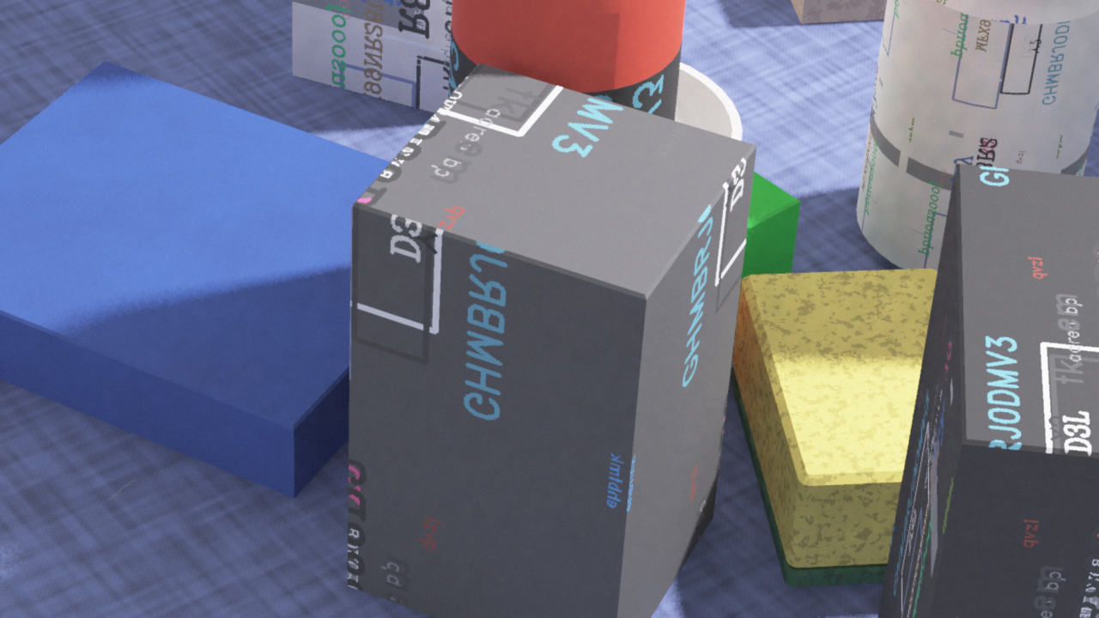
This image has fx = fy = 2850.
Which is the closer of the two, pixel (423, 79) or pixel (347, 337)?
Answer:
pixel (347, 337)
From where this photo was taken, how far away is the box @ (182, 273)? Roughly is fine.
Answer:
approx. 794 millimetres
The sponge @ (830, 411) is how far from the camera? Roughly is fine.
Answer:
approx. 742 millimetres
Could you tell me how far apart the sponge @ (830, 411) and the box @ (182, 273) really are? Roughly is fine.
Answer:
approx. 187 millimetres
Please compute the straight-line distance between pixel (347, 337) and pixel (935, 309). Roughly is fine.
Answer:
approx. 189 millimetres
